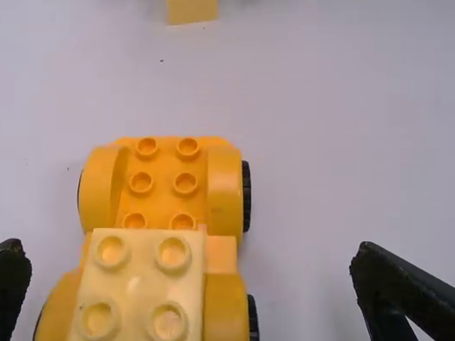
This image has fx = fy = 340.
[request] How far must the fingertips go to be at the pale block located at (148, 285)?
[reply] 1.5 cm
